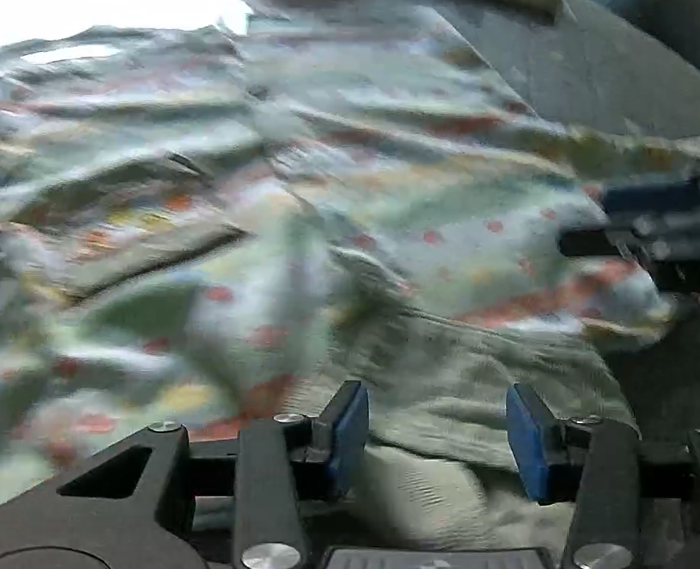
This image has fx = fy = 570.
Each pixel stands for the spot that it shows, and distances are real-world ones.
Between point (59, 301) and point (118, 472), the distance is 15 centimeters.
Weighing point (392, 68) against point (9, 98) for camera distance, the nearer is point (9, 98).
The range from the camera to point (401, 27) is 42 centimeters.
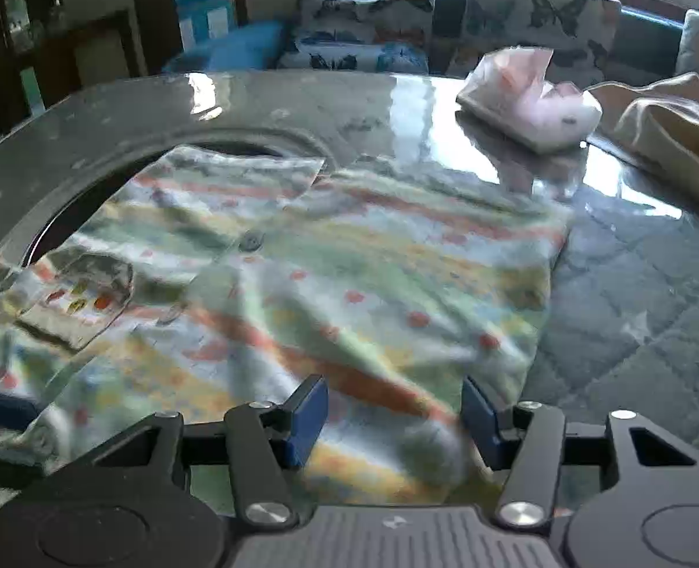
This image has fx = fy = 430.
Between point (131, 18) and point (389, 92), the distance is 265 centimeters.
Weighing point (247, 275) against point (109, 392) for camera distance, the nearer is point (109, 392).
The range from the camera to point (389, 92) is 45 centimeters.
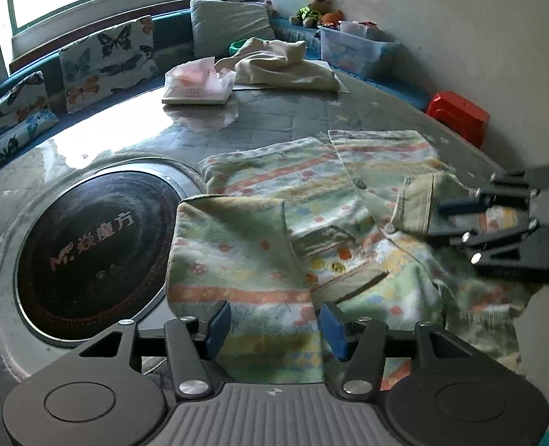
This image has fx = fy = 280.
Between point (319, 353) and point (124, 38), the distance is 187 centimeters.
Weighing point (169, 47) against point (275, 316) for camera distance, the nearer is point (275, 316).
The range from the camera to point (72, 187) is 31 centimeters.
